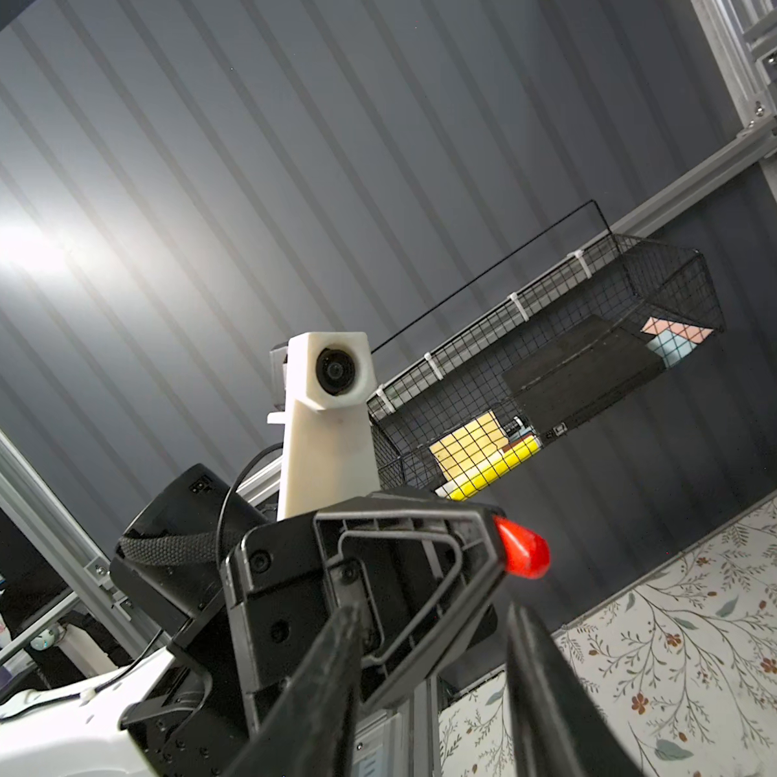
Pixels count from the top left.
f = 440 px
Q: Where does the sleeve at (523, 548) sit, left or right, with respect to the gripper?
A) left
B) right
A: B
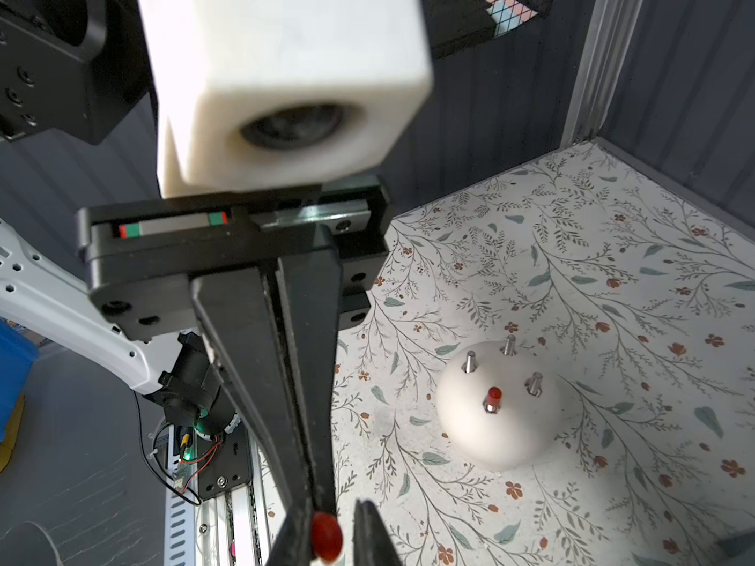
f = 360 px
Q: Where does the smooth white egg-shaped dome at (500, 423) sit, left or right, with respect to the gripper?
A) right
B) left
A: A
